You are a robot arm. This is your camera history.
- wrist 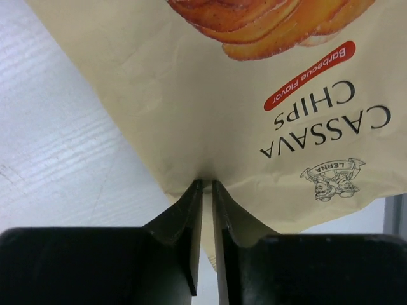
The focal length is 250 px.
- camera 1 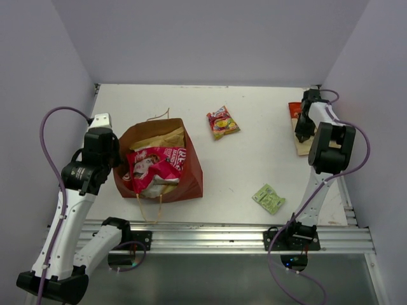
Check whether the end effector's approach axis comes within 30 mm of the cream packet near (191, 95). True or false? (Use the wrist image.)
False.
